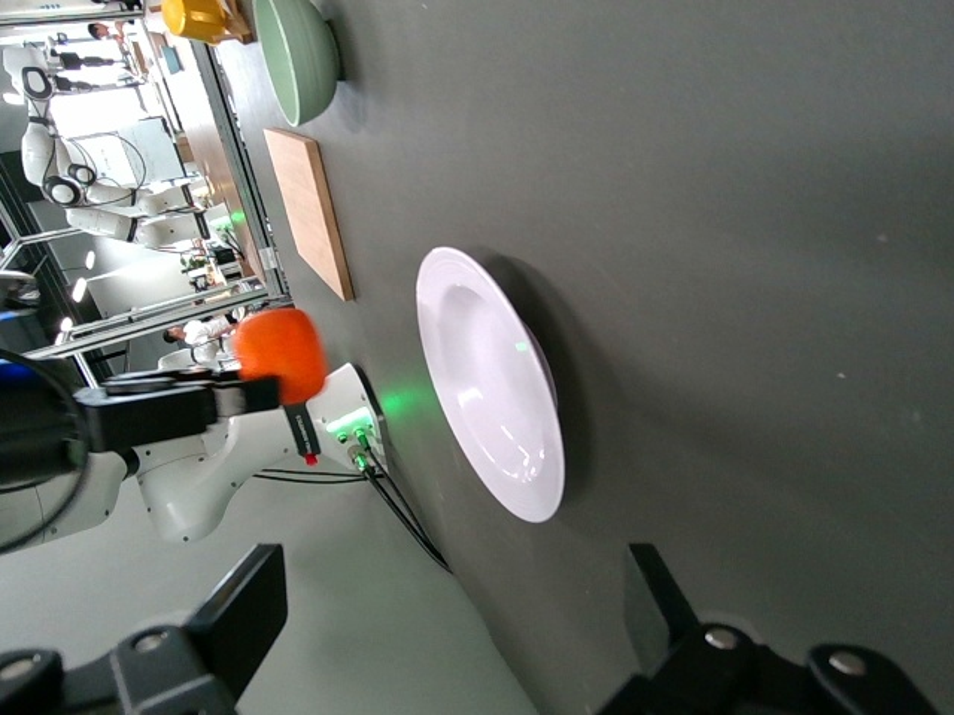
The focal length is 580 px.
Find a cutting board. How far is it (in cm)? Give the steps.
Location: (295, 157)
Edges: (289, 133), (327, 285)
Apparent size = √((327 − 289)² + (285 − 133)²) = 157 px
Actual size ≈ 24.1 cm
Distance = focal length × actual size ÷ apparent size = 580 × 24.1 ÷ 157 = 89.0 cm
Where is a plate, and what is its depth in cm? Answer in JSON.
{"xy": [488, 368], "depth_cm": 48.0}
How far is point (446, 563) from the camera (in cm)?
93.4
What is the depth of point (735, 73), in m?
0.206
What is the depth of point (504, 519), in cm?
59.1
